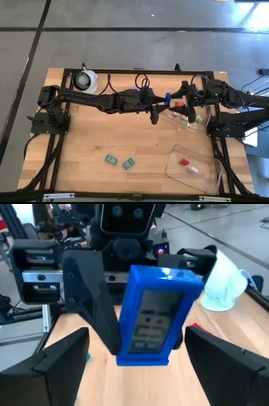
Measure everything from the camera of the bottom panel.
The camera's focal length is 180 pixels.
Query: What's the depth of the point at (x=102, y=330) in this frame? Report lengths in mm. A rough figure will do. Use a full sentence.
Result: In this image, the depth of the point at (x=102, y=330) is roughly 117 mm.
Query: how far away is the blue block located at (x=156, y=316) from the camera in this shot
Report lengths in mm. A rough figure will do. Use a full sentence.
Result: The estimated depth of the blue block located at (x=156, y=316) from the camera is 98 mm.
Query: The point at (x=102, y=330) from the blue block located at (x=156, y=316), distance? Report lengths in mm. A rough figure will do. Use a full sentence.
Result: The Euclidean distance from the point at (x=102, y=330) to the blue block located at (x=156, y=316) measures 39 mm.
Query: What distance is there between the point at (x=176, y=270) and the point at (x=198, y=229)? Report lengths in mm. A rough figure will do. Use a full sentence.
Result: The point at (x=176, y=270) and the point at (x=198, y=229) sit about 4839 mm from each other.
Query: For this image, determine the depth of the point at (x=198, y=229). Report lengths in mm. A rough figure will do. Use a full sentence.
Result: Seen from the camera, the point at (x=198, y=229) lies at a depth of 4356 mm.
